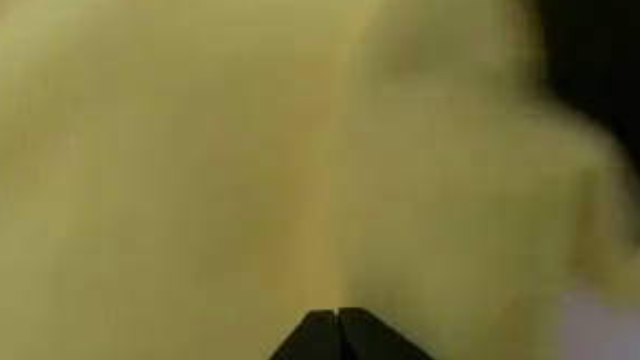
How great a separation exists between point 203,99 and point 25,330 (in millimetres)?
61

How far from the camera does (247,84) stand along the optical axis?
6.23 inches

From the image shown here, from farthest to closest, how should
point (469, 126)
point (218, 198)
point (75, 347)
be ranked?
1. point (469, 126)
2. point (218, 198)
3. point (75, 347)

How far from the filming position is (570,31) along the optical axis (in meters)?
0.095

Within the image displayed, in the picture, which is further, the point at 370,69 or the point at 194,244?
the point at 370,69

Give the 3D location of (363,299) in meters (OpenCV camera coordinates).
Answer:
(0.008, 0.023, 0.136)

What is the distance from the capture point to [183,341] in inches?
4.95

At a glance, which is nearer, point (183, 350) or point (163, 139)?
point (183, 350)

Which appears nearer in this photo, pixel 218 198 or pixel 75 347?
pixel 75 347

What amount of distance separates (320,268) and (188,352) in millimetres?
30

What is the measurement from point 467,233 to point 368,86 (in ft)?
0.136

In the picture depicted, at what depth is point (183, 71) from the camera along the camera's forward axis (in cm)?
15.6

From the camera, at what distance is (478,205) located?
6.02 inches

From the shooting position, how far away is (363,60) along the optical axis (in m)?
0.169

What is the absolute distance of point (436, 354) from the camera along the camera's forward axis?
134mm

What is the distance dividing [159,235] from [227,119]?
0.103ft

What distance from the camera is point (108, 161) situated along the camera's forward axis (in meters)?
0.141

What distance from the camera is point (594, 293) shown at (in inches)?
6.10

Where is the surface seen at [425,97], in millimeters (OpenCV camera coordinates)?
(24, -19, 167)

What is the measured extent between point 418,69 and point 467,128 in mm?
19

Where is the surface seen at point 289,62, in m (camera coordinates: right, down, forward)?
(-0.007, -0.027, 0.164)

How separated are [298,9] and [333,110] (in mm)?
30

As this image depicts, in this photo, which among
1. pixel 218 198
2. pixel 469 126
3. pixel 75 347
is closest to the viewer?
pixel 75 347
